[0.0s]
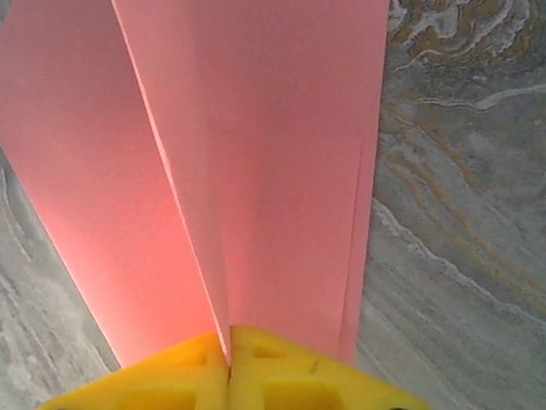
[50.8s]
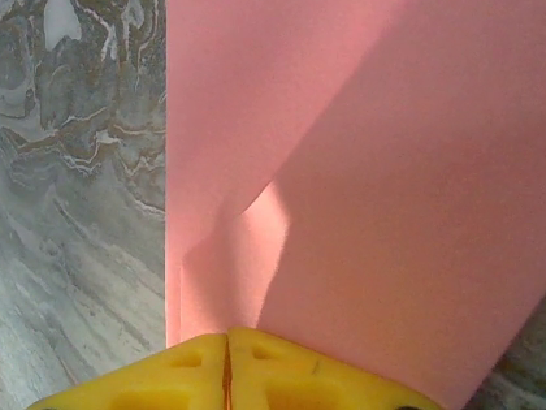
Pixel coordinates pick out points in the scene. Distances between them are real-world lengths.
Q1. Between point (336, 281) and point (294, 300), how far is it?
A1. roughly 0.4 in

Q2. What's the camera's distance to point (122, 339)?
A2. roughly 5.3 in

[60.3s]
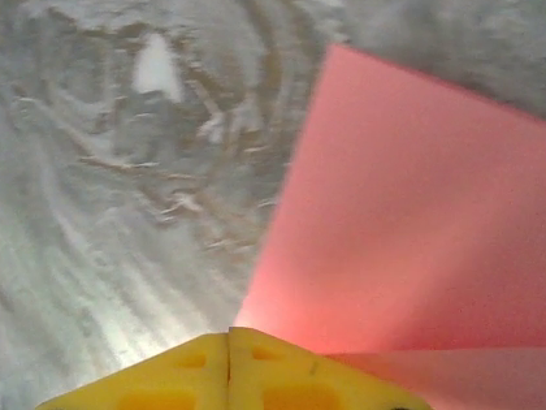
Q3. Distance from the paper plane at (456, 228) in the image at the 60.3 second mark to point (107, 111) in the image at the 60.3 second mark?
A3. roughly 4.3 in

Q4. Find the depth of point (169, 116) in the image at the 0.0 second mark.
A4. roughly 4.6 in

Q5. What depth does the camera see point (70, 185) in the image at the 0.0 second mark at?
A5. roughly 4.4 in

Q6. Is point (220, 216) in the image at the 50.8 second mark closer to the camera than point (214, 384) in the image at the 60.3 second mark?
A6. no

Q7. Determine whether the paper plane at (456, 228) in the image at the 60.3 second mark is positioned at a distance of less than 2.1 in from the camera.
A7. no

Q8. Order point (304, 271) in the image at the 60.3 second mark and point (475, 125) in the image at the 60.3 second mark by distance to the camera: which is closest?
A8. point (475, 125) in the image at the 60.3 second mark

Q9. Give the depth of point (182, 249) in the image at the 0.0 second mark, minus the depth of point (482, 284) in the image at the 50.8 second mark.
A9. 1.7 in

